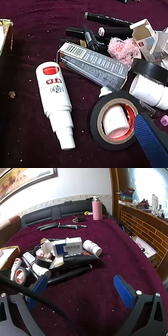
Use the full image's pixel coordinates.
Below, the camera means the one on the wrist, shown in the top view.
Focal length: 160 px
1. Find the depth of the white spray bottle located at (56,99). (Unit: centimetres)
15.7 centimetres.
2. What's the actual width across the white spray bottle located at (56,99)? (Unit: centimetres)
2.8 centimetres.
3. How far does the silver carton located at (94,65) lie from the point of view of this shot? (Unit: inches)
7.6 inches.
